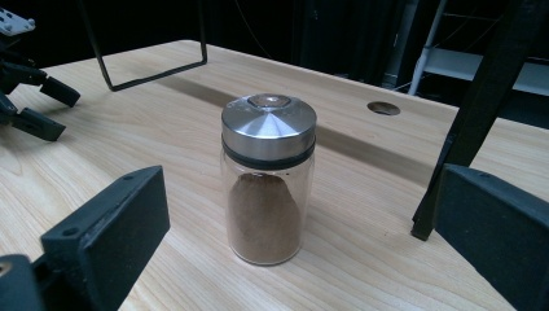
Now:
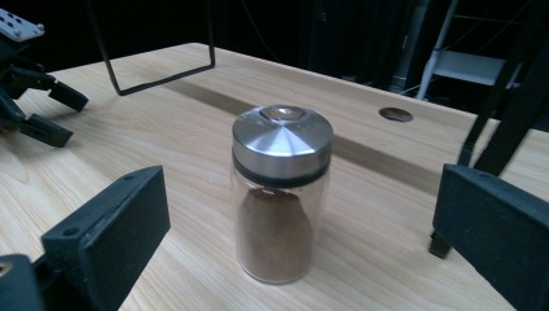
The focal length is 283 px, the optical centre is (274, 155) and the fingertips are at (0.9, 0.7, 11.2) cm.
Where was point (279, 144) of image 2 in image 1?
[266, 129]
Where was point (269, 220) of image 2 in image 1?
[258, 203]
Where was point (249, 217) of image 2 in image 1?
[239, 200]
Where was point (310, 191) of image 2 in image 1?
[296, 175]
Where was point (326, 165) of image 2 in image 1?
[311, 148]
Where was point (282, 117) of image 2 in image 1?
[269, 104]
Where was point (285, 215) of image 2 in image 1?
[273, 198]
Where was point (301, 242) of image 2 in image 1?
[288, 225]
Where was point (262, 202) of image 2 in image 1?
[250, 185]
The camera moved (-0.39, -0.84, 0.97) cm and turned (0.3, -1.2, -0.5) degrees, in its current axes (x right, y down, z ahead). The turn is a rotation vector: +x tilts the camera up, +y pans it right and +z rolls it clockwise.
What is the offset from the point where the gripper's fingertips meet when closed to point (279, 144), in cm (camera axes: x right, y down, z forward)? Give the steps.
Same point in image 1: (266, 129)
Lens distortion: small
Corrected for the turn = (266, 129) rotated by (-0.3, 1.2, 0.5) degrees = (272, 130)
Parallax in y = 130 − 144 = -14 px
Pixels from centre = 130 − 155 = -25 px
Depth = (focal length × move down − pixels from centre × move ahead) ÷ parallax = (283 × (-0.84) − (-25) × 0.97) ÷ (-14) = (-237.72 − (-24.25)) ÷ (-14) = -213.47 ÷ (-14) = 15.2 cm
Right of the camera = (x − centre x) × depth ÷ focal length = (279 − 274) × 15.2 ÷ 283 = 0.3 cm
Down from the camera = (y − centre y) × depth ÷ focal length = (144 − 155) × 15.2 ÷ 283 = -0.6 cm
Offset = (right, down, depth) − fingertips = (0.3, -0.6, 15.2) − (0.9, 0.7, 11.2) = (-0.6, -1.3, 4.0) cm
Would closing now pinch that exact spot? no
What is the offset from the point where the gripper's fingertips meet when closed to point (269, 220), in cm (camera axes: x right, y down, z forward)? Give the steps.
Same point in image 1: (258, 203)
Lens distortion: small
Corrected for the turn = (258, 203) rotated by (-0.3, 1.2, 0.5) degrees = (264, 204)
Parallax in y = 204 − 220 = -16 px
Pixels from centre = 204 − 155 = 49 px
Depth = (focal length × move down − pixels from centre × move ahead) ÷ parallax = (283 × (-0.84) − 49 × 0.97) ÷ (-16) = (-237.72 − 47.53) ÷ (-16) = -285.25 ÷ (-16) = 17.8 cm
Right of the camera = (x − centre x) × depth ÷ focal length = (269 − 274) × 17.8 ÷ 283 = -0.3 cm
Down from the camera = (y − centre y) × depth ÷ focal length = (220 − 155) × 17.8 ÷ 283 = 4.1 cm
Offset = (right, down, depth) − fingertips = (-0.3, 4.1, 17.8) − (0.9, 0.7, 11.2) = (-1.2, 3.4, 6.6) cm
Would closing now pinch that exact spot? no
